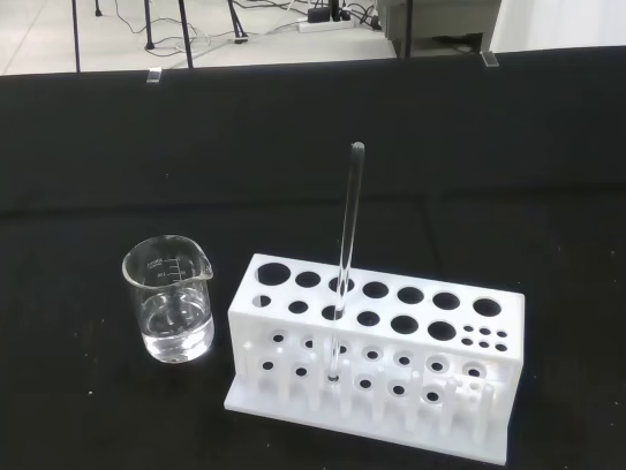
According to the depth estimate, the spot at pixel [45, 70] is 2561mm from the camera.
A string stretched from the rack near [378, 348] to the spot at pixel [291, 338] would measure 72mm.
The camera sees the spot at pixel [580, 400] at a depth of 597mm.
